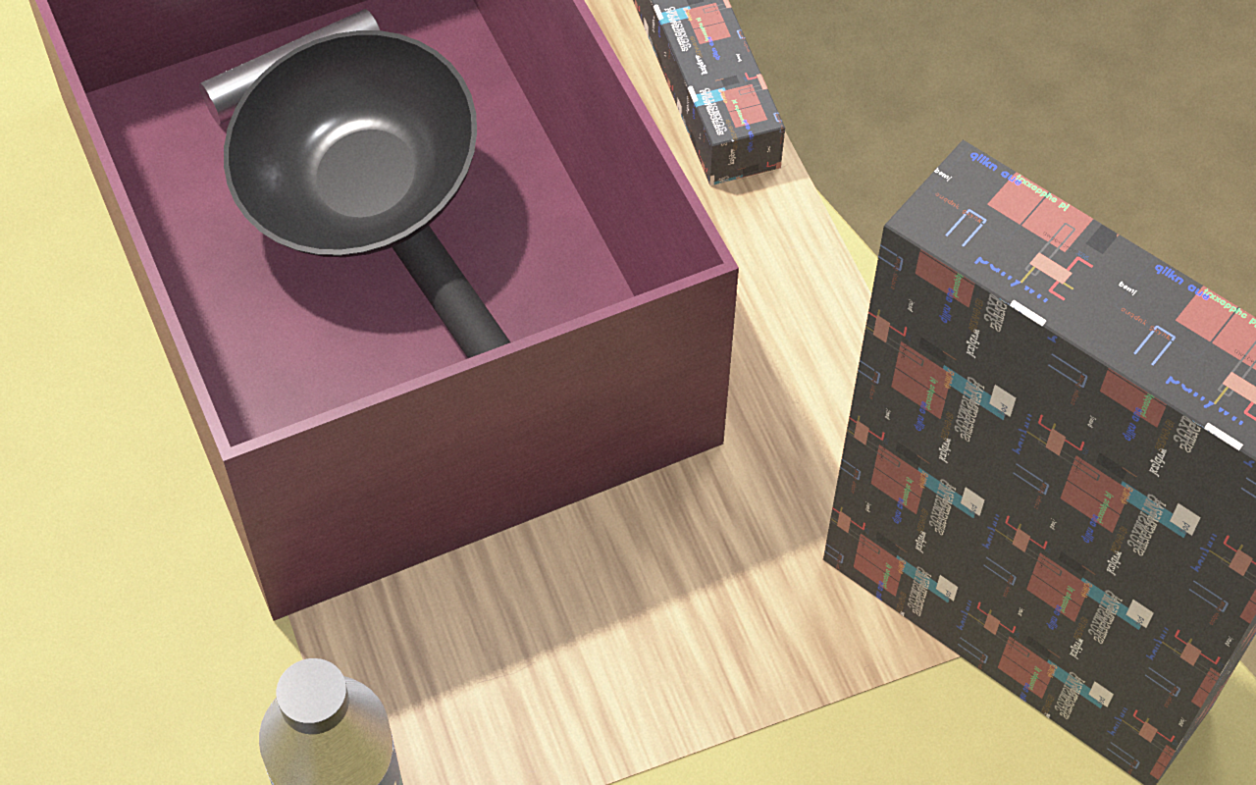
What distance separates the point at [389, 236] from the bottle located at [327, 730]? 1.2 feet
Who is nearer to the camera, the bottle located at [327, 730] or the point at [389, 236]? The bottle located at [327, 730]
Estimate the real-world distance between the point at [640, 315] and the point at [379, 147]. 0.9 feet
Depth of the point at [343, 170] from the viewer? 4.1 feet
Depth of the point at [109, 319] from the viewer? 4.0 feet
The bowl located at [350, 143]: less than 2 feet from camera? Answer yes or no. No
